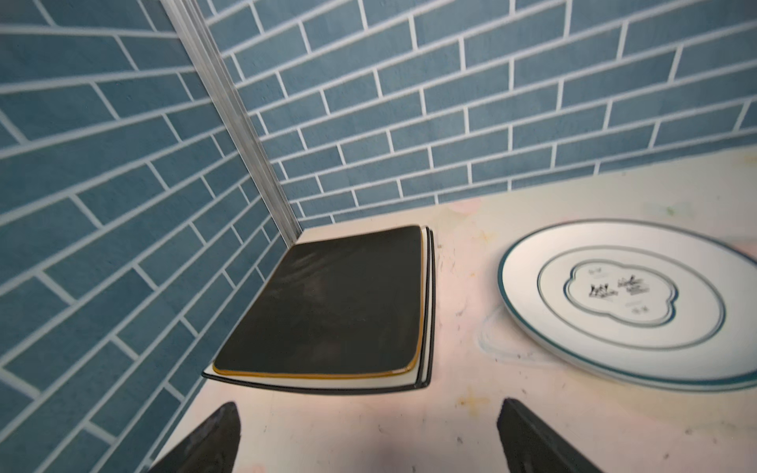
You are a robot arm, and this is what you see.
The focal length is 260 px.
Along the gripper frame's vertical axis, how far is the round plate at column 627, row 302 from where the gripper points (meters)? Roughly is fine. For the arm to point straight at the round plate at column 627, row 302, its up/down shift in the gripper frame is 0.05 meters down.
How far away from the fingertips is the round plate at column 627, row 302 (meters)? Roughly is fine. Looks like 0.27 meters.
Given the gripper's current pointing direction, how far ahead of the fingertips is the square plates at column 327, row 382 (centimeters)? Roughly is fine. The square plates at column 327, row 382 is 9 centimeters ahead.
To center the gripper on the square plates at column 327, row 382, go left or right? The square plates at column 327, row 382? left.
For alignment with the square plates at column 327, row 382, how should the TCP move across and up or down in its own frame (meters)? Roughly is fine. Move the gripper 0.03 meters to the left and 0.09 meters down.
